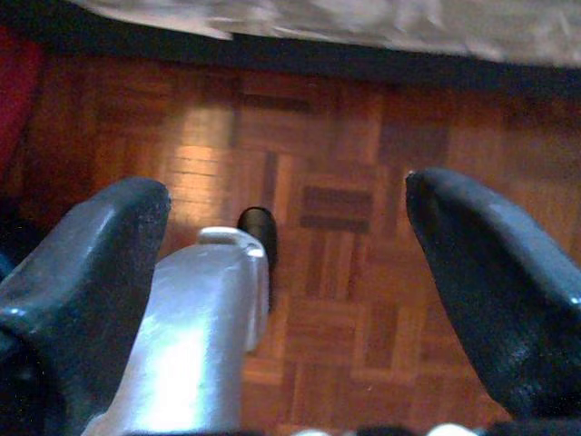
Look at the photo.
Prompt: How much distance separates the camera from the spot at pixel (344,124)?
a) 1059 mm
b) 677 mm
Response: b

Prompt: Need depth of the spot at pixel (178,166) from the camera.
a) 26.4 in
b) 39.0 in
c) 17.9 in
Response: a

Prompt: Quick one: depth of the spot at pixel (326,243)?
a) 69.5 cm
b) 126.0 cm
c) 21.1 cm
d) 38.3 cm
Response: a

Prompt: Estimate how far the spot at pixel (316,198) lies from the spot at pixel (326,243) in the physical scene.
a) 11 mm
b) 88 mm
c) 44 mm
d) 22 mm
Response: b

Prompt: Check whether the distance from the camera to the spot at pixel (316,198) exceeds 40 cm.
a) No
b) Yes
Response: b

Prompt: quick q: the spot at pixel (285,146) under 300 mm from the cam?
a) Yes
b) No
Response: b

